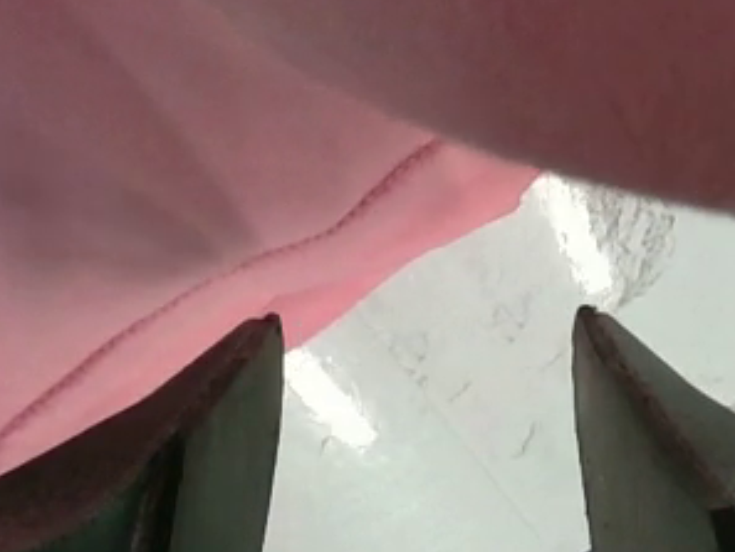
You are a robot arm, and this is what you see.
Distance from camera to the spot at pixel (686, 508): does it exceed 6 cm? Return a boolean.
True
Figure out whether the spot at pixel (332, 288) or the spot at pixel (253, 357) is nearer the camera.
For the spot at pixel (253, 357) versus the spot at pixel (332, 288), closer to the camera is the spot at pixel (253, 357).
Does the spot at pixel (18, 516) lie beyond 3.3 cm of the camera? Return a boolean.
True
How far into the scene is the spot at pixel (454, 320), counting from the camera? Roughly is fine.
Along the camera's viewing axis, the spot at pixel (454, 320) is 22 cm out.
